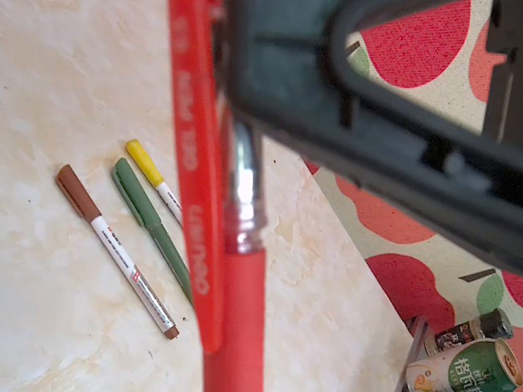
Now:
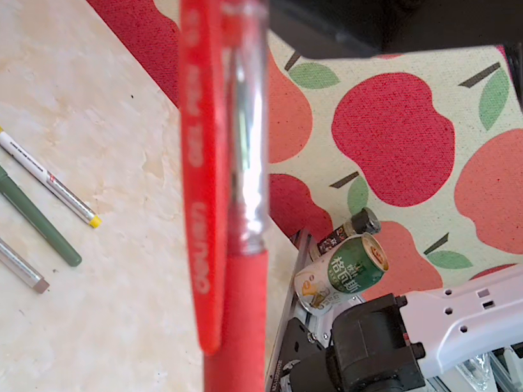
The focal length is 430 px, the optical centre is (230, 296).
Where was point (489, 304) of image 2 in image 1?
out of view
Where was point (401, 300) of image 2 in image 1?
out of view
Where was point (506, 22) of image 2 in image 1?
moved
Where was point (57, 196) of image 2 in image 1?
hidden
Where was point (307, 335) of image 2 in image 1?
out of view
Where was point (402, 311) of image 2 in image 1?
out of view
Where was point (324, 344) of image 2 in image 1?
out of view
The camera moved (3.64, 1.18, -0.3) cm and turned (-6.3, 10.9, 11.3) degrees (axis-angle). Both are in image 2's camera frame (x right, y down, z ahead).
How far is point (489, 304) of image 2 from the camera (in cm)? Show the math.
Same point in image 1: out of view, so can't triangulate
Depth by eye: about 36.1 cm
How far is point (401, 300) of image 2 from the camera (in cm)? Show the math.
Same point in image 1: out of view, so can't triangulate
Depth by eye: about 38.8 cm
